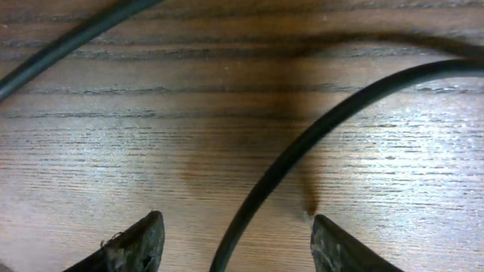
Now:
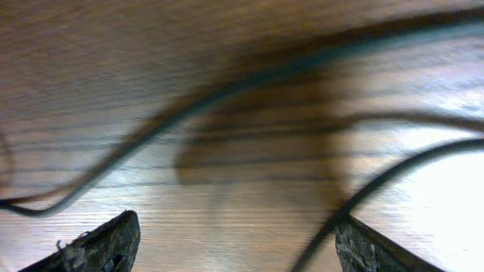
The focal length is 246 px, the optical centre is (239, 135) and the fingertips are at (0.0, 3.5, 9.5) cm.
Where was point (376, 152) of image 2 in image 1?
[350, 86]
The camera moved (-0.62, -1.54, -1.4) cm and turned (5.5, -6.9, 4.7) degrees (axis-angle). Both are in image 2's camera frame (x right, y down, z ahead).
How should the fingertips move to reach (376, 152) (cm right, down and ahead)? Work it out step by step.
In image 1: (350, 86)
Lens distortion: small
With the camera's turn undone = (350, 86) rotated by (-5.5, 6.9, -4.7) degrees = (382, 97)
Parallax in y = 97 - 152 = -55 px
Pixels from centre = 97 - 135 = -38 px
Depth = (focal length × move down - pixels from centre × move ahead) / parallax = (246 × (-1.54) - (-38) × (-1.4)) / (-55) = (-378.84 - 53.2) / (-55) = -432.04 / (-55) = 7.9 cm
Right of the camera = (x - centre x) × depth / focal length = (376 - 239) × 7.9 / 246 = 4.4 cm
Down from the camera = (y - centre y) × depth / focal length = (152 - 135) × 7.9 / 246 = 0.5 cm
From the fingertips = (right, down, depth) - fingertips = (4.4, 0.5, 7.9) - (0.0, 3.5, 9.5) = (4.4, -3.0, -1.6) cm
Between the fingers? no
